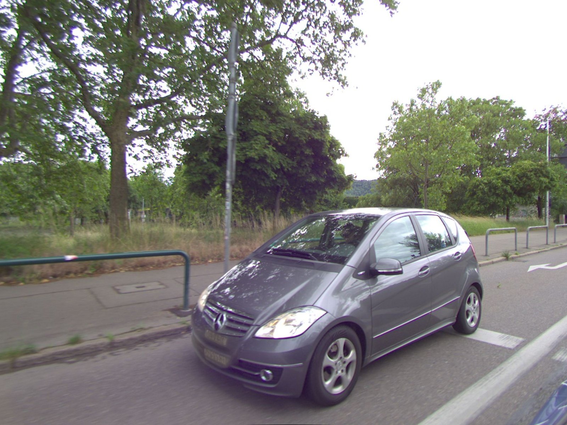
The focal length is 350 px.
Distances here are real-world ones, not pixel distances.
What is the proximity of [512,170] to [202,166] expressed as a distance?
25574 millimetres

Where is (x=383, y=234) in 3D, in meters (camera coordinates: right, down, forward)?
(0.99, 0.20, 3.43)

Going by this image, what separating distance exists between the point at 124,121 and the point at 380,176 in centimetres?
2939

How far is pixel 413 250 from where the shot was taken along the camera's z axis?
4.16m

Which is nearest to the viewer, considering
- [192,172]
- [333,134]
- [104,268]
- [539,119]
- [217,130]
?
[104,268]

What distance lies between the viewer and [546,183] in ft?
81.7

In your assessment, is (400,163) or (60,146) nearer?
(60,146)

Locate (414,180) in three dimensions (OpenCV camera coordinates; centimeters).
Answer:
(1289, -301, 3424)

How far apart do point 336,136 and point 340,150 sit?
1.44ft

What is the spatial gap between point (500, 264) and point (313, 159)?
6.68 metres

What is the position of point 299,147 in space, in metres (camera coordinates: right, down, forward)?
(0.48, -1.87, 10.47)

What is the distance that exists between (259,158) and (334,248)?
551 cm

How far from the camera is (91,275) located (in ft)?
23.1

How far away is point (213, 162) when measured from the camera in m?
10.0

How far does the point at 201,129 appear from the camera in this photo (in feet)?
29.0

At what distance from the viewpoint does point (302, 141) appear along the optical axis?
1166 cm

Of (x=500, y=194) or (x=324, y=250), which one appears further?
(x=500, y=194)

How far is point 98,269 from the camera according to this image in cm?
748

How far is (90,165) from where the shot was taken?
14.6m

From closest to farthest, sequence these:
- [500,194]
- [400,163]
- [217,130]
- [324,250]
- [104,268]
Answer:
[324,250] < [104,268] < [217,130] < [400,163] < [500,194]

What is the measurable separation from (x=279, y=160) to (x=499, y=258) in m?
7.56

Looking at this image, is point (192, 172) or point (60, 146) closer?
point (192, 172)

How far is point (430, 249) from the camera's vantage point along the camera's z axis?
15.7ft
